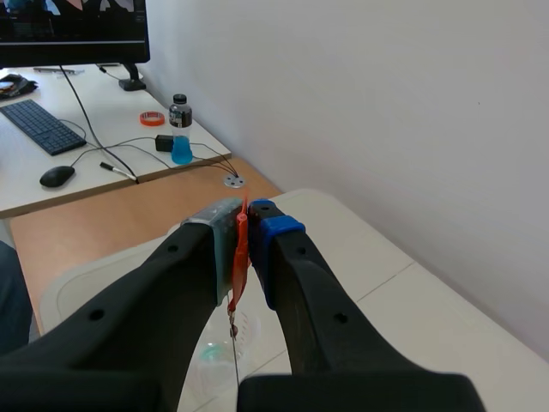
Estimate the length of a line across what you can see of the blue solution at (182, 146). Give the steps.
Physical span ≈ 9.5 cm
Opposite edges: (182, 136), (182, 164)
Span in the image = 164 - 136 = 28 px
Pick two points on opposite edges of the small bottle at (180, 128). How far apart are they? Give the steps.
Physical span ≈ 23.2 cm
Opposite edges: (180, 94), (181, 164)
Span in the image = √((181 - 180)² + (164 - 94)²) = 70 px
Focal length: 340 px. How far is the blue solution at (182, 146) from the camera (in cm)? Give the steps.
Depth = focal length × physical span / span in the image = 340 × 9.5 / 28 = 115.4 cm
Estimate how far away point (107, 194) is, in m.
0.970
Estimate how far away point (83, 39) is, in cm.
119.7
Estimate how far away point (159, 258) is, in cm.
8.5
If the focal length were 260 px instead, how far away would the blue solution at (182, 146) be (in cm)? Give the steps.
Depth = focal length × physical span / span in the image = 260 × 9.5 / 28 = 88.2 cm
